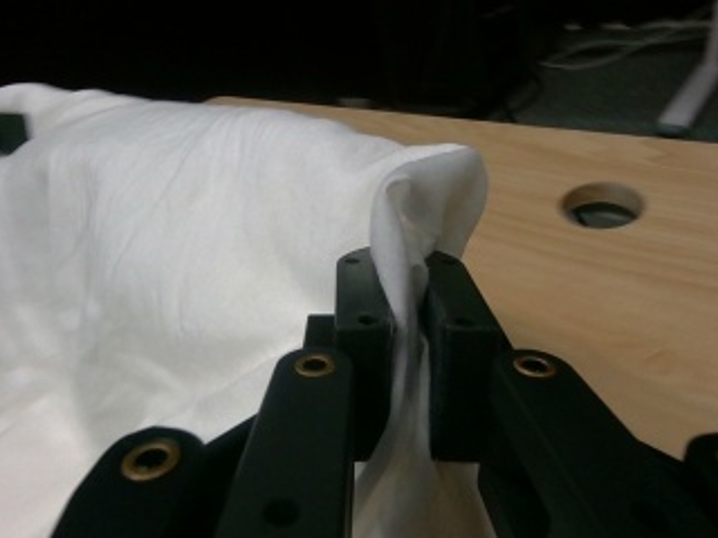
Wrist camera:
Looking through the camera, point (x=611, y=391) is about 22.6 cm away.
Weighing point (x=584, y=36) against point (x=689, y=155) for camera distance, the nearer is point (x=689, y=155).
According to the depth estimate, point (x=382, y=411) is 8.1 cm from the camera.
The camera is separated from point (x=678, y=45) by 165.7 cm.
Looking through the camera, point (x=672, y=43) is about 167.5 cm away.
